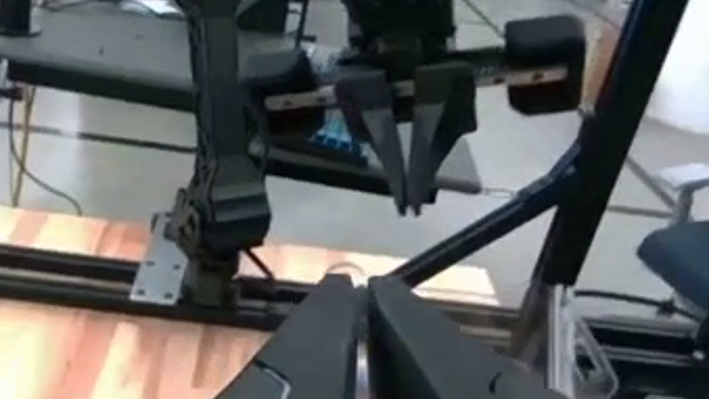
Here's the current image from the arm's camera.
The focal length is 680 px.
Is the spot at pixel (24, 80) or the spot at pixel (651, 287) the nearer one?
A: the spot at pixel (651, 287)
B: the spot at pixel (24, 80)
B: the spot at pixel (24, 80)
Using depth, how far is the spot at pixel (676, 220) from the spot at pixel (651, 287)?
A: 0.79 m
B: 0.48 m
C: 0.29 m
B: 0.48 m
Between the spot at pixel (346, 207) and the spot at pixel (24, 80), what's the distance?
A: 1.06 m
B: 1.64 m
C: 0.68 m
B: 1.64 m
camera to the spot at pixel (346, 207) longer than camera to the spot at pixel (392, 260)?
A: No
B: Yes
B: Yes
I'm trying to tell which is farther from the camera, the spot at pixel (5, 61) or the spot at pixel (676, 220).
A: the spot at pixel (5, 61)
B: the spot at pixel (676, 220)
B: the spot at pixel (676, 220)
